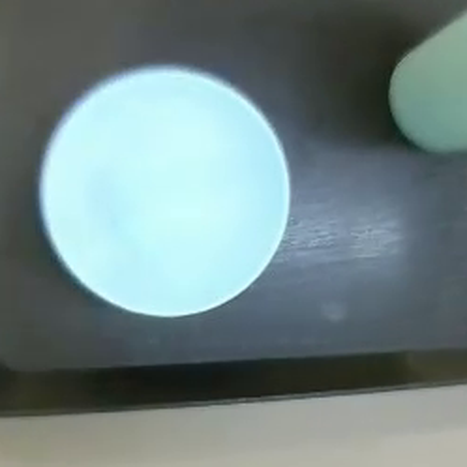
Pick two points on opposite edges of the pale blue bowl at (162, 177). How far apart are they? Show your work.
Real size: about 12.4 cm
Edge pixels: (40, 192), (287, 192)
Size in the image = 287 - 40 = 247 px
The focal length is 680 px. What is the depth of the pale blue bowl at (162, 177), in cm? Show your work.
Depth = focal length * real size / size in the image = 680 * 12.4 / 247 = 34.1 cm
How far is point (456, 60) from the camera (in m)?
0.320
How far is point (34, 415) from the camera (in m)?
0.343
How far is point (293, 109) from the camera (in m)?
0.390
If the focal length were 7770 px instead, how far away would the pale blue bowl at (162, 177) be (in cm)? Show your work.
Depth = focal length * real size / size in the image = 7770 * 12.4 / 247 = 390.1 cm
